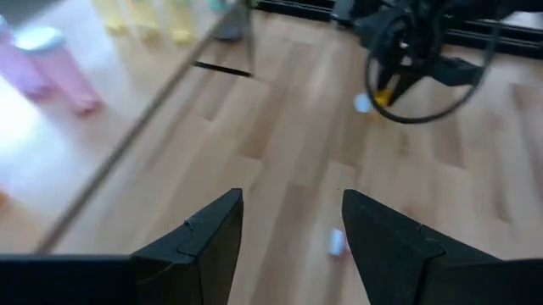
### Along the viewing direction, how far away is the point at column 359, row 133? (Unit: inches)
15.8 in

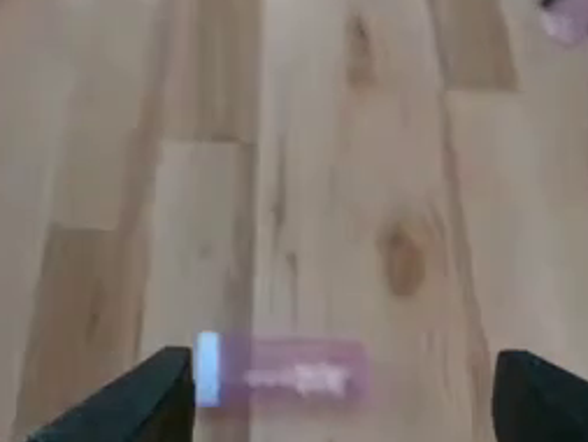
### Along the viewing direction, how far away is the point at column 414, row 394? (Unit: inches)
11.8 in

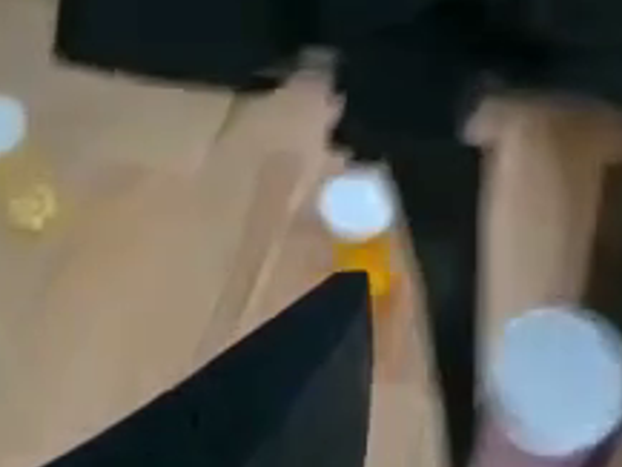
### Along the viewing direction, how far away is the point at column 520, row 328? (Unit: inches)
6.5 in

